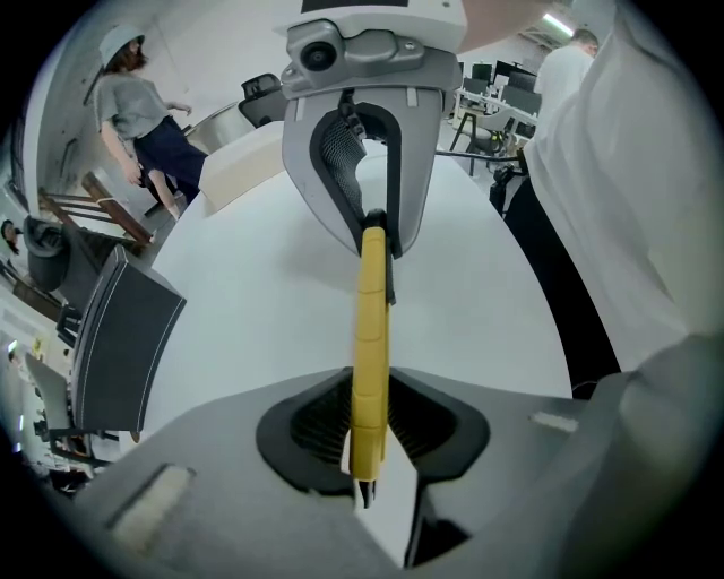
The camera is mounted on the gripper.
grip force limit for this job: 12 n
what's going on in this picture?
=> a gripper is holding a thin yellow object over a white table in an office-like room, with a few people around.
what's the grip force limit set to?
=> the grip force limit is 12 n.
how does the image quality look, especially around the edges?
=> it's a fisheye view with strong distortion and dark corners, and it's a bit soft.
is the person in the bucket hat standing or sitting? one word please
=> standing
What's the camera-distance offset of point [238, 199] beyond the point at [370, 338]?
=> approximately 17.2 cm
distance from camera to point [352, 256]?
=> approximately 15.7 cm
